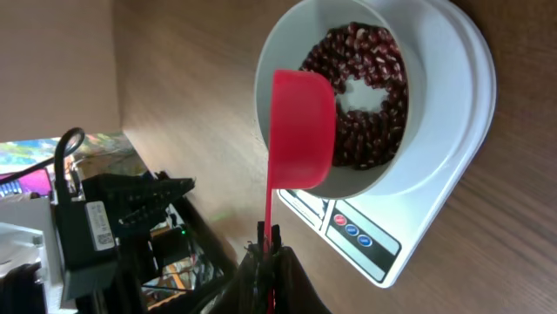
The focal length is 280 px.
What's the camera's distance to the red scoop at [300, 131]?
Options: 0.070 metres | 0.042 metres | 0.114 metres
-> 0.114 metres
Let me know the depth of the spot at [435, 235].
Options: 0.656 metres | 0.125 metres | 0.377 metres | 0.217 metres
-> 0.217 metres
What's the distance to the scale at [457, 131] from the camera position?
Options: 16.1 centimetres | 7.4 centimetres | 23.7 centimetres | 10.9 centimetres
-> 16.1 centimetres
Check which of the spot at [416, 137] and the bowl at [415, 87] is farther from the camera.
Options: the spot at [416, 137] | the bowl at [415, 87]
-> the spot at [416, 137]
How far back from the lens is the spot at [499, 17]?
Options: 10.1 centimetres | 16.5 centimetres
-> 16.5 centimetres
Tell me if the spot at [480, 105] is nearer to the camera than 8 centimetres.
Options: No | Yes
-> No
